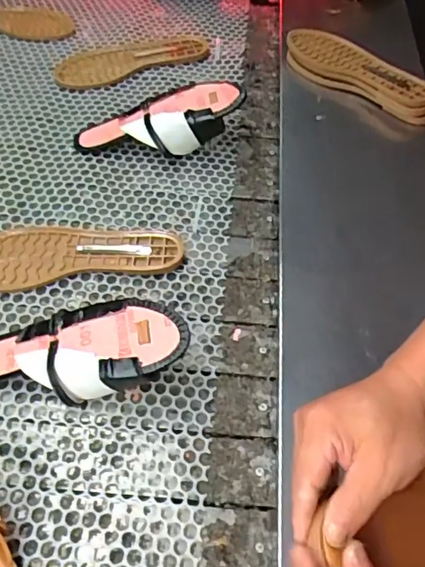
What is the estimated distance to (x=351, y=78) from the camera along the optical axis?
0.796 metres

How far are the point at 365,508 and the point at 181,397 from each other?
0.254 meters

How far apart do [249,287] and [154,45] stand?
1.748 feet

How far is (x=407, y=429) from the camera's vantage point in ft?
1.020

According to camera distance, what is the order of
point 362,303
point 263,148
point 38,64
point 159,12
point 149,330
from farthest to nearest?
1. point 159,12
2. point 38,64
3. point 263,148
4. point 362,303
5. point 149,330

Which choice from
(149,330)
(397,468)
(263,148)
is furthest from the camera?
(263,148)

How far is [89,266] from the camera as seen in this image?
1.998 feet

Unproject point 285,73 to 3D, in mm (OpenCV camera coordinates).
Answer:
(118, -336, 816)

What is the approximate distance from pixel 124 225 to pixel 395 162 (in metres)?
0.395

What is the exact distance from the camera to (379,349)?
0.535 metres

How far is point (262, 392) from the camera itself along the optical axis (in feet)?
1.724

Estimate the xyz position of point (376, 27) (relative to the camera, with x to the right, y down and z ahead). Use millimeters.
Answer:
(326, -507, 1007)

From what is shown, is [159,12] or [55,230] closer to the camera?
[55,230]

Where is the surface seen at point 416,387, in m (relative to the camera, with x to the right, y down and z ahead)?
(0.134, 0.069, 0.327)

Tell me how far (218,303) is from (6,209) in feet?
1.011

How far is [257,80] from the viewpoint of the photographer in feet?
2.782

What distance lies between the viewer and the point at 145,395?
0.518 metres

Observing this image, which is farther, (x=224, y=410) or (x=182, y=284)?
(x=182, y=284)

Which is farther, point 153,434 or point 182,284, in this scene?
point 182,284

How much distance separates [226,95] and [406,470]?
544 mm

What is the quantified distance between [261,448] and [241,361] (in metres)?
0.097

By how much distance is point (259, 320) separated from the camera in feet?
1.901

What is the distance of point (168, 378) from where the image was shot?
20.82 inches
